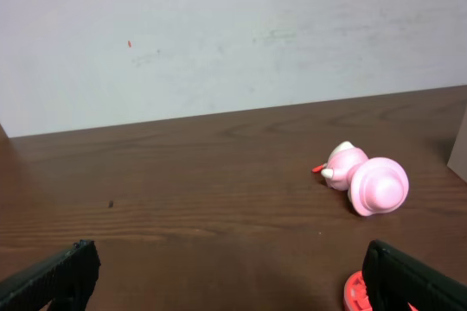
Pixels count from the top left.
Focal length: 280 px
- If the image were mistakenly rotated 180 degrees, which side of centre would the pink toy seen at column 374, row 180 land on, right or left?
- Left.
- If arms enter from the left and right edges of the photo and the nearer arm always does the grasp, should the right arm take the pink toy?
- Yes.
